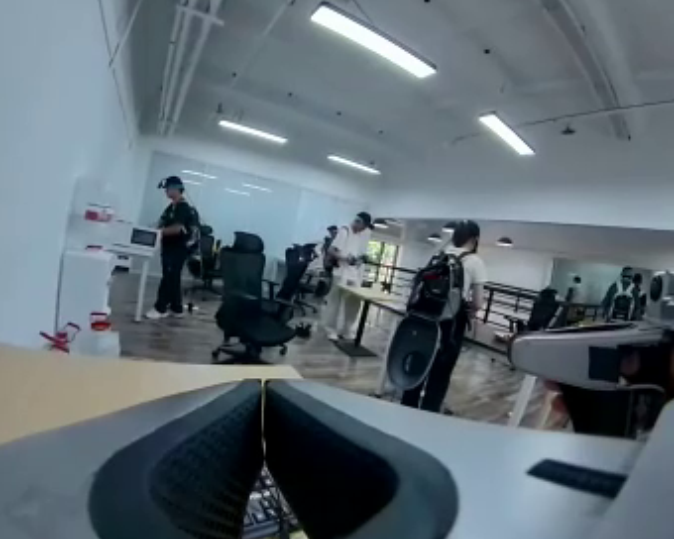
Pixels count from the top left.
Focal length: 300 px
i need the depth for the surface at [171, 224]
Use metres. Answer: Maybe 2.827 m.
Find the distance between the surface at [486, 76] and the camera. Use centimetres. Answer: The camera is 325.0 cm from the surface at [486, 76].
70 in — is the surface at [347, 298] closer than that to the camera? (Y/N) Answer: N
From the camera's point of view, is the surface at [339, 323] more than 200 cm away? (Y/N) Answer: Y
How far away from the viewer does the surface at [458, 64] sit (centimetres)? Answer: 314.2 cm, roughly.
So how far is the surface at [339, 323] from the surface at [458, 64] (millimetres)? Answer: ~3493 mm
